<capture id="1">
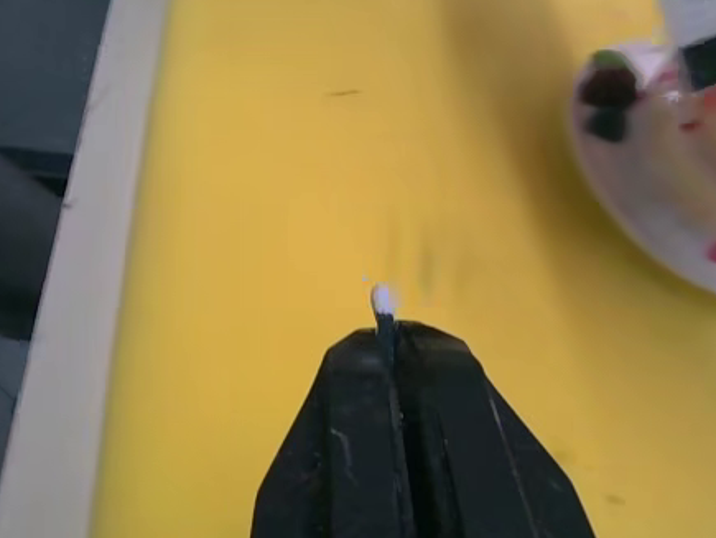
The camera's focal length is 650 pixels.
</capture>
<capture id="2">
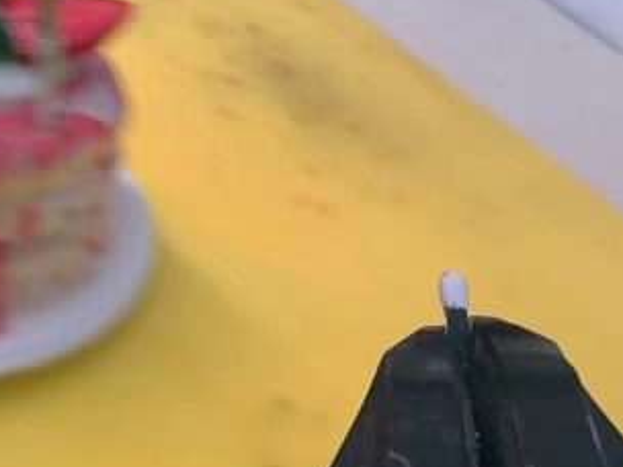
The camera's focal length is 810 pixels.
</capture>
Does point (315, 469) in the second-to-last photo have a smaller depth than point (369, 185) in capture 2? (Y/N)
Y
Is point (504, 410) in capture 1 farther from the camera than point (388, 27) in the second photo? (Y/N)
N
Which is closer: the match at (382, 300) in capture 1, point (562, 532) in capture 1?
point (562, 532) in capture 1
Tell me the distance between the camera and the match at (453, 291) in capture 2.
4.3 inches
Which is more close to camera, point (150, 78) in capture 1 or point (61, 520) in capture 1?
point (61, 520) in capture 1
